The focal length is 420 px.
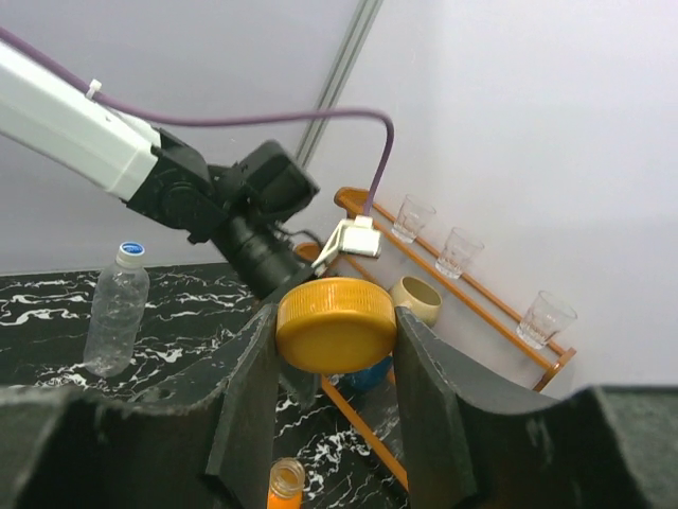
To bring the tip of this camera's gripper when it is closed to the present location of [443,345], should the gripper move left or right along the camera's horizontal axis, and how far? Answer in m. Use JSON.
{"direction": "right", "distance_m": 0.026}

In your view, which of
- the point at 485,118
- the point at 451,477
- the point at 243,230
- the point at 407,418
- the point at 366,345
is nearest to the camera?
the point at 451,477

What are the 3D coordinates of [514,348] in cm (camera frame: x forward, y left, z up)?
(72.0, -29.8, -15.6)

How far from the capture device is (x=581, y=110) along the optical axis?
2.092 ft

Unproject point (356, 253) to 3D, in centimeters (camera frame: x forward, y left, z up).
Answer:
(40.2, -1.3, 0.5)

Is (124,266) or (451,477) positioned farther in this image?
(124,266)

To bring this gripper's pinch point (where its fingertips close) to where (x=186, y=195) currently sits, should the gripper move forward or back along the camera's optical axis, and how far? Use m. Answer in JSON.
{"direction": "forward", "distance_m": 0.229}

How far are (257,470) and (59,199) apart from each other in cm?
80.4

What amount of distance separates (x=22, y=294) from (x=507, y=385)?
789mm

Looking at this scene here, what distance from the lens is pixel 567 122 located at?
0.652 meters

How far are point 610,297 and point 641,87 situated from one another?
308 mm

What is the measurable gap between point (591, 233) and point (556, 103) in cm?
21.6

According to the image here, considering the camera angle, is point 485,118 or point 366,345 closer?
point 366,345

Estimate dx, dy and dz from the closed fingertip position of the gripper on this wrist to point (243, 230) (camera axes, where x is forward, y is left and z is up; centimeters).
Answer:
(25.9, 9.7, 4.7)

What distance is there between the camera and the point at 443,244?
2.632 ft

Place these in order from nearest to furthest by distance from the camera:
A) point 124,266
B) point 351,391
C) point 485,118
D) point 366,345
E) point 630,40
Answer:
1. point 366,345
2. point 124,266
3. point 630,40
4. point 485,118
5. point 351,391

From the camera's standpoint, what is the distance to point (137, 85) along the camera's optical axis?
687 mm

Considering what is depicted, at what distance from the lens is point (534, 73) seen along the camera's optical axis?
0.678m

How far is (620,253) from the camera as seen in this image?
0.618m

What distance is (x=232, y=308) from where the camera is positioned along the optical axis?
2.811ft

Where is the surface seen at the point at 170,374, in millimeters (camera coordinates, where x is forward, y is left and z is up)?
(651, 273, -183)

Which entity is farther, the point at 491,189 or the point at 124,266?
the point at 491,189

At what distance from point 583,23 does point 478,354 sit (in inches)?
22.26

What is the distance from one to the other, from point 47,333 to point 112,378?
4.86 inches

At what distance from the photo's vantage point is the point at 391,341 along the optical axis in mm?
129

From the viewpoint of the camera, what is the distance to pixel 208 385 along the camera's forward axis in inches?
3.08

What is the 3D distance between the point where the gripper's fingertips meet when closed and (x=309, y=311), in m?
0.031
